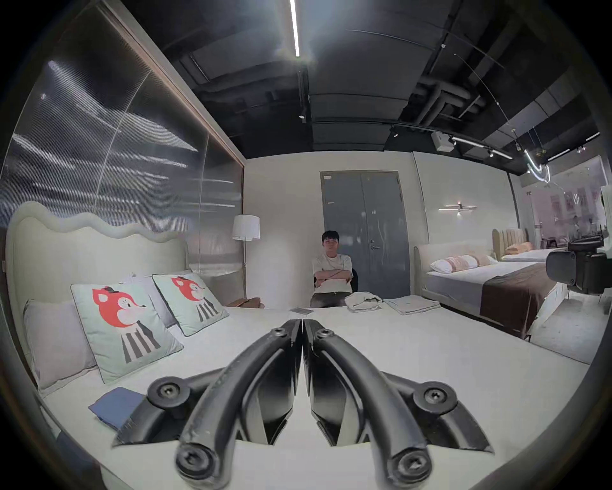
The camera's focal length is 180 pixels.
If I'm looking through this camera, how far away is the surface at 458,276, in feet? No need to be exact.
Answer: 6 ft
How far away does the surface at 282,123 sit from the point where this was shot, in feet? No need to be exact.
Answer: 10 ft
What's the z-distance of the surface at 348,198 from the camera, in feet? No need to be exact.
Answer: 9 ft
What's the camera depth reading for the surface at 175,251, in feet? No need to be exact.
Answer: 4 ft
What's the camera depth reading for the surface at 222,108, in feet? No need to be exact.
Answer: 8 ft
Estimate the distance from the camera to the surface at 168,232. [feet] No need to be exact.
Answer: 4 ft
